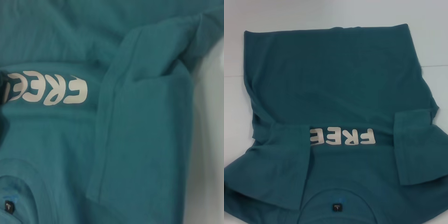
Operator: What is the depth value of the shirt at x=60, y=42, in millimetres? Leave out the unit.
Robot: 389
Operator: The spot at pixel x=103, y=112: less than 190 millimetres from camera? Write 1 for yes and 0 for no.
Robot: 0
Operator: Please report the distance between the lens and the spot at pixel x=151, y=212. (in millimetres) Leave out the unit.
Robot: 255
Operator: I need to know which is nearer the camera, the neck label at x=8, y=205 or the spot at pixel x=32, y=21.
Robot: neck label at x=8, y=205
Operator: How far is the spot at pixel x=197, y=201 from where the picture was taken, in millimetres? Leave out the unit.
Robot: 246
